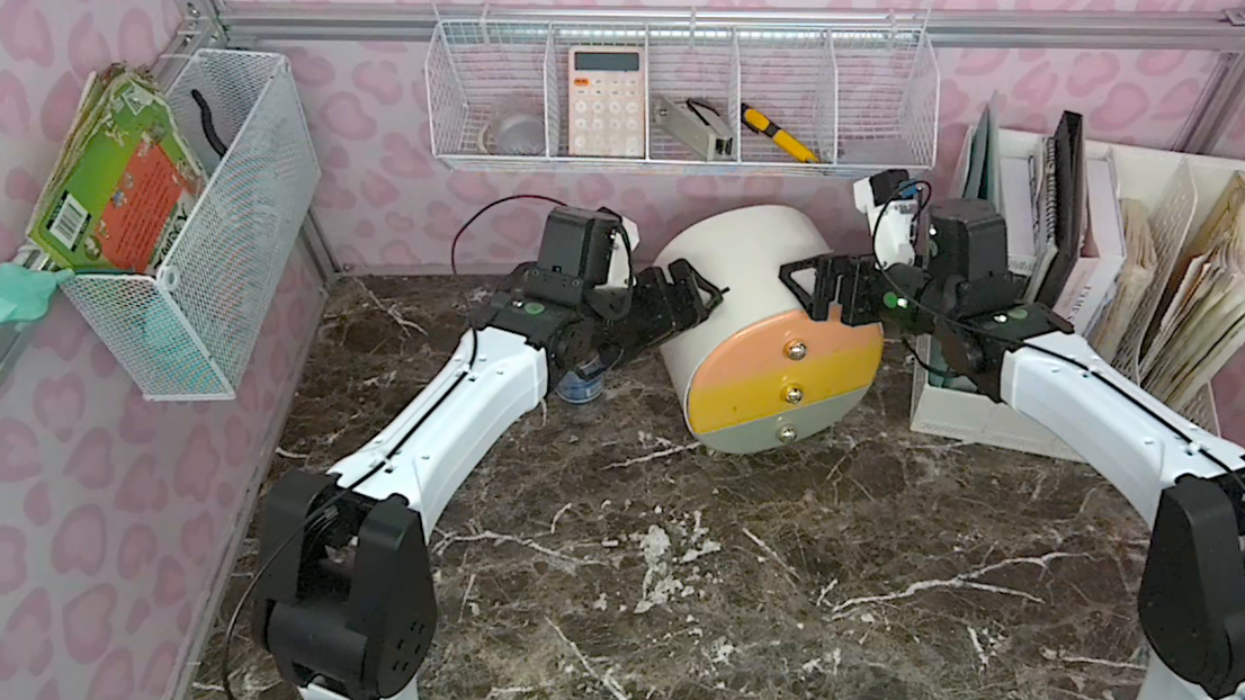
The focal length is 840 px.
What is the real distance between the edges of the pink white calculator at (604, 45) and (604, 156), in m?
0.127
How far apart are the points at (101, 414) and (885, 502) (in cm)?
81.0
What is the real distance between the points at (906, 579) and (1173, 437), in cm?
44.3
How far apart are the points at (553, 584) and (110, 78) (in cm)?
63.7
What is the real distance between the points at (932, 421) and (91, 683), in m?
0.924
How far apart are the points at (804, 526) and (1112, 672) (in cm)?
34.3
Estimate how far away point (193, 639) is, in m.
0.937
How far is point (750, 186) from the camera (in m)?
1.161
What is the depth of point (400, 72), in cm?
104.2
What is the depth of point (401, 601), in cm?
48.6
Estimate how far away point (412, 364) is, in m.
1.131
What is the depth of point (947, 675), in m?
0.862
